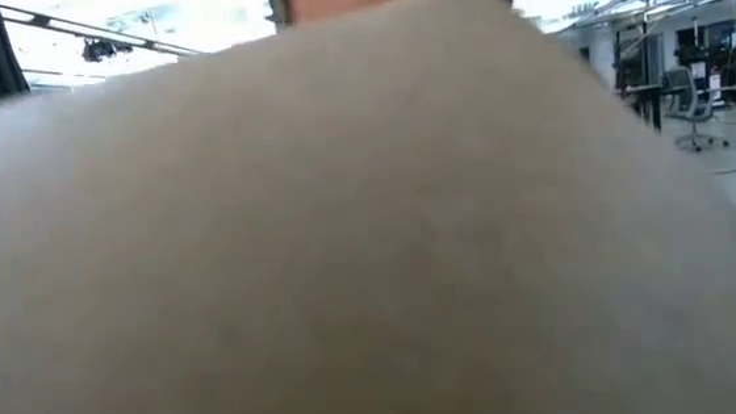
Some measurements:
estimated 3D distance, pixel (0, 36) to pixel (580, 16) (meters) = 5.440
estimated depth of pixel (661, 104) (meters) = 4.920
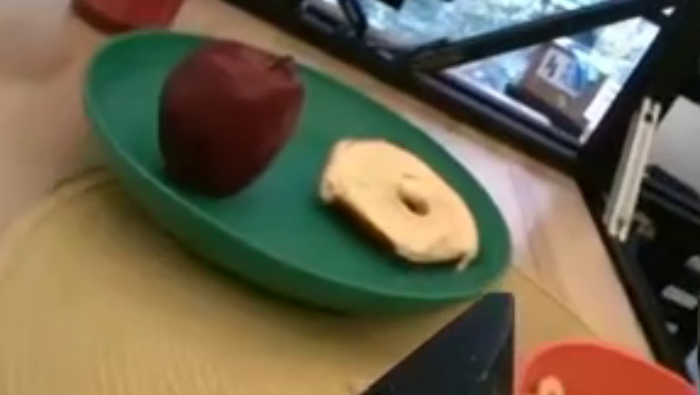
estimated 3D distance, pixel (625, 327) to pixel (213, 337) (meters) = 0.333
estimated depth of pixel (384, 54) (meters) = 0.768
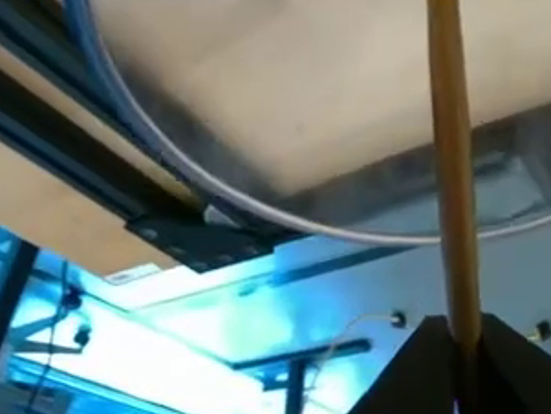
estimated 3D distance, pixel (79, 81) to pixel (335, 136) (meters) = 0.116
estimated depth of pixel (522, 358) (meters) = 0.077
